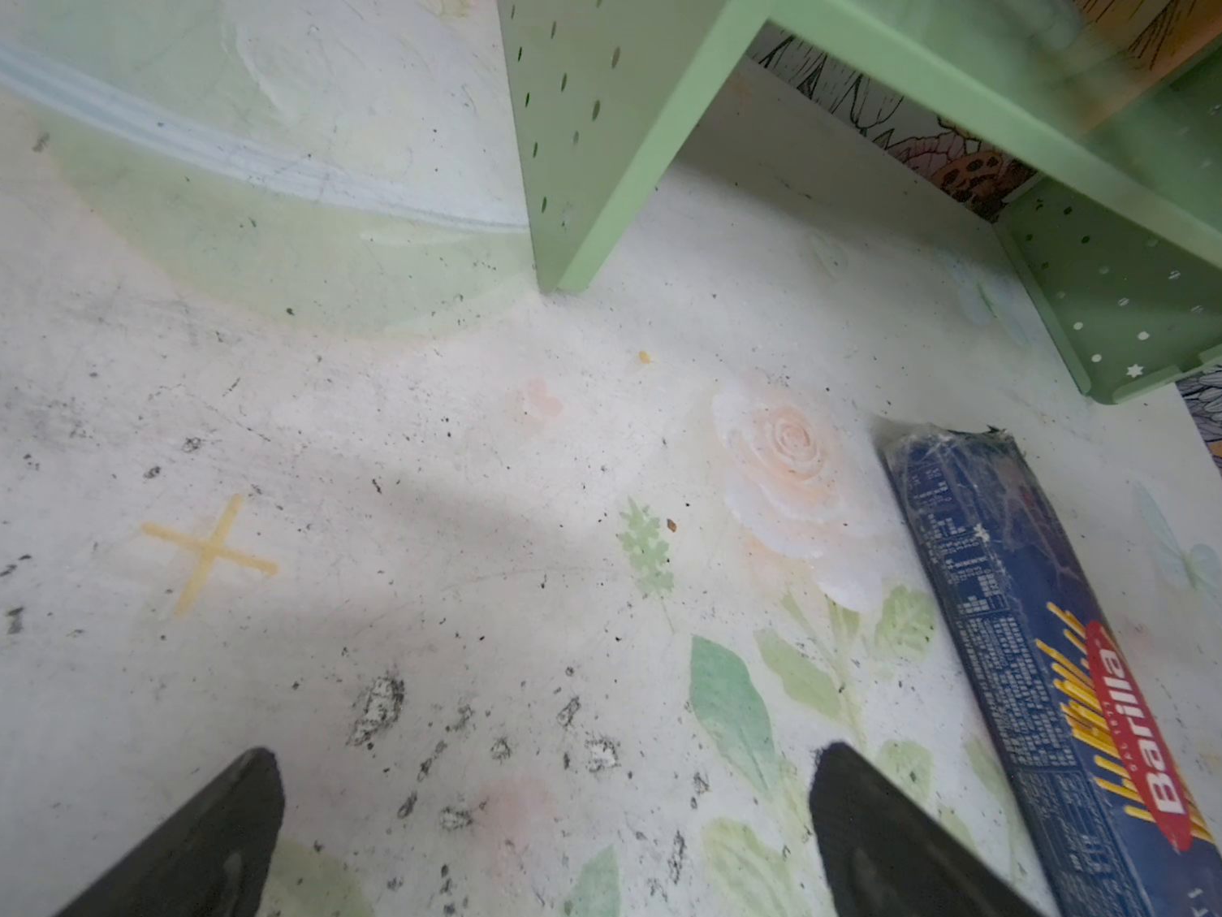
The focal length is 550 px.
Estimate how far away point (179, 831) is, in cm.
7.2
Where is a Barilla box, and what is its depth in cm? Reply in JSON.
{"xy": [1141, 881], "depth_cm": 20.6}
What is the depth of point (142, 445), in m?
0.148
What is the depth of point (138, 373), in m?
0.154
